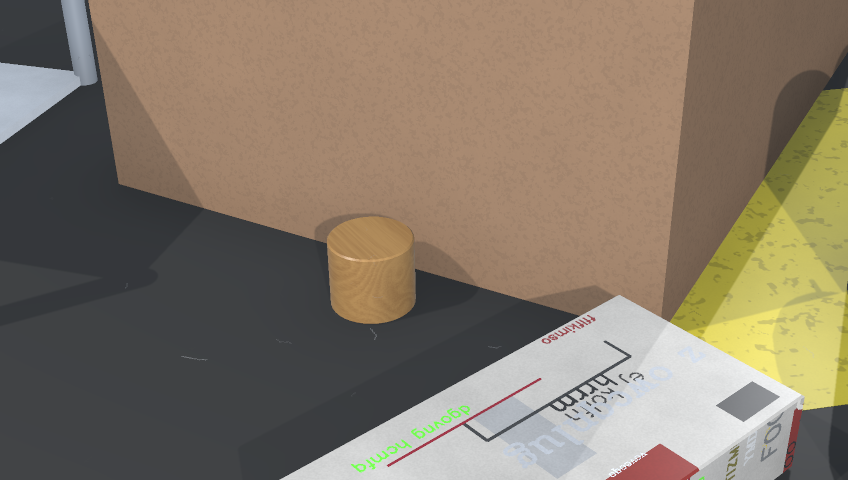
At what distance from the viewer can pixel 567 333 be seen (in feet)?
1.483

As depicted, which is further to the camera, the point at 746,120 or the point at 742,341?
the point at 746,120

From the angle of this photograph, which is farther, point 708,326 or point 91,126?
point 91,126

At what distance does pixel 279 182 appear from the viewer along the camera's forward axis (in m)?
0.574

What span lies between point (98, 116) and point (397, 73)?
10.58 inches

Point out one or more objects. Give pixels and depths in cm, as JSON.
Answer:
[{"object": "cylinder", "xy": [371, 269], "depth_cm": 50.3}]

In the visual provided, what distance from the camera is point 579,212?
19.54 inches

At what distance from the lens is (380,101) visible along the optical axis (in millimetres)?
521

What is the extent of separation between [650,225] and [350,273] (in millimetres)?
127

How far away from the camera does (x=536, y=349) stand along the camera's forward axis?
44.3cm

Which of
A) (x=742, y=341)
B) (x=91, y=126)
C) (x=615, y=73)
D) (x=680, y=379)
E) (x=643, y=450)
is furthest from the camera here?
(x=91, y=126)

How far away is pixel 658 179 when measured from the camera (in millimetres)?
470

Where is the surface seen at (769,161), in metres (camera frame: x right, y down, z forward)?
(0.182, -0.041, 0.628)

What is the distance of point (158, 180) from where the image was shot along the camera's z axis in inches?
24.28

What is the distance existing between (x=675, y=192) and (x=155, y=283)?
24.0 cm

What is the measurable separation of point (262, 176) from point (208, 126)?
0.036 meters

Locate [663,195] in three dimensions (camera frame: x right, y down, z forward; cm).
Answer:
(9.5, -1.8, 47.3)

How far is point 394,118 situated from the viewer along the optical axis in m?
0.522
